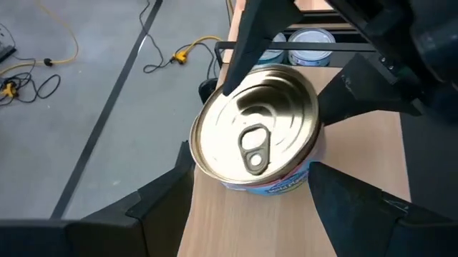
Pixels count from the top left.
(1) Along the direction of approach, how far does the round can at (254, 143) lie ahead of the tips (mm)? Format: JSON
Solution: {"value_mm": 33}
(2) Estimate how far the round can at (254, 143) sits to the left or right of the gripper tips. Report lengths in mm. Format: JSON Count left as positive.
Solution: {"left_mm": -4}
